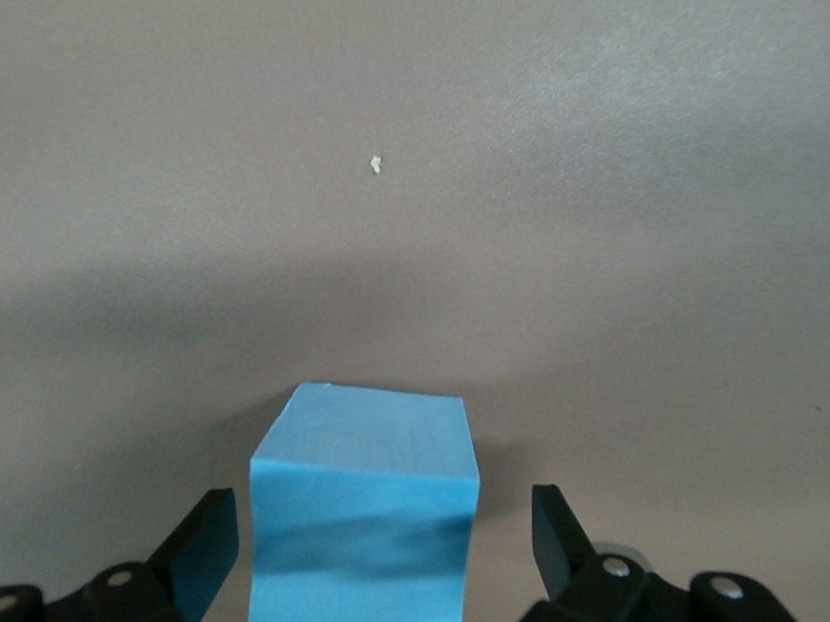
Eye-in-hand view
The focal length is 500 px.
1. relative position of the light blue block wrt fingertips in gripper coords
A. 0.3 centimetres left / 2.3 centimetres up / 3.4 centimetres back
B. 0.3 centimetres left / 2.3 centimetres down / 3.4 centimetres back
A.
